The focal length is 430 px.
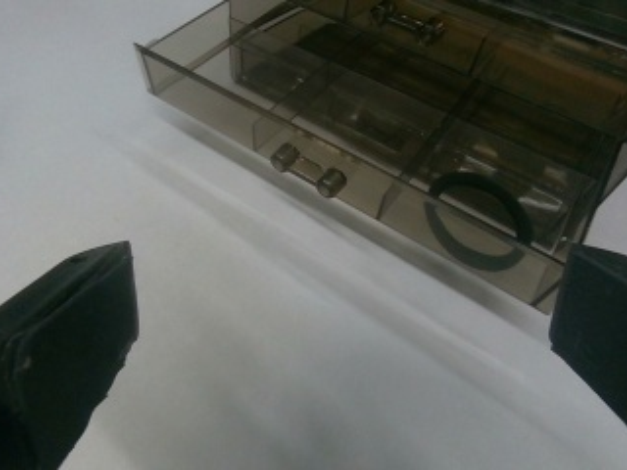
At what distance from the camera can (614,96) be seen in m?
0.175

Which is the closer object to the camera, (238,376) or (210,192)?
(238,376)

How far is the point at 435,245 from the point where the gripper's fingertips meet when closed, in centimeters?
8.8

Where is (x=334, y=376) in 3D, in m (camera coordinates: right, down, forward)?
(0.009, 0.060, 0.180)

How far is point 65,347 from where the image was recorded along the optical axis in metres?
0.064

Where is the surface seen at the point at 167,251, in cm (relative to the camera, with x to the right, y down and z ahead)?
(-7.2, 0.8, 20.8)

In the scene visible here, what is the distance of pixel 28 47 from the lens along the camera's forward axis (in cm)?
30.3

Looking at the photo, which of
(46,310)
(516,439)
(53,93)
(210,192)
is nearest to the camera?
(46,310)

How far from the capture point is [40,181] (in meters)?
0.227

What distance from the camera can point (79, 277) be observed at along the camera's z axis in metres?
0.071

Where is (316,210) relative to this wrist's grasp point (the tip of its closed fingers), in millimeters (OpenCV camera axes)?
(-4, -20, 123)

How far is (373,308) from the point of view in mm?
201

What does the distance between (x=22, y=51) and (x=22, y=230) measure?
0.566 feet

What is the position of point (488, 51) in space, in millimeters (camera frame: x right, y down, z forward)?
(78, -82, 192)

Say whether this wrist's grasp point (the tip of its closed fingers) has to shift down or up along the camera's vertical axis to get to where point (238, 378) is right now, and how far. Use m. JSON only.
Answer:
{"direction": "down", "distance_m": 0.053}

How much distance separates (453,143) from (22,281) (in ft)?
0.734

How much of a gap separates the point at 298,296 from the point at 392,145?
111 millimetres

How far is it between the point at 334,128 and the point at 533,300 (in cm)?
15.4

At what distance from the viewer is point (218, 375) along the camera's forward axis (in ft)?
0.573

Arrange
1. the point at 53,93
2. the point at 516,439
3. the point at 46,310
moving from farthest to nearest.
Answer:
the point at 53,93 > the point at 516,439 > the point at 46,310

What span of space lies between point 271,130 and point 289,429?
12.8 centimetres

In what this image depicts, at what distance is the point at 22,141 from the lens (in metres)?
0.244

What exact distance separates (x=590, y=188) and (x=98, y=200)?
0.244 meters

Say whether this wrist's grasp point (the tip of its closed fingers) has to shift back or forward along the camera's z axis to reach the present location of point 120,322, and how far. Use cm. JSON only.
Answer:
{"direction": "back", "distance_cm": 3.3}

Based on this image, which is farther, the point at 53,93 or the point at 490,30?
the point at 53,93

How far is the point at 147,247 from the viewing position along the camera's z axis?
209 millimetres

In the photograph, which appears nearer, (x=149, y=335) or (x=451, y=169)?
(x=149, y=335)
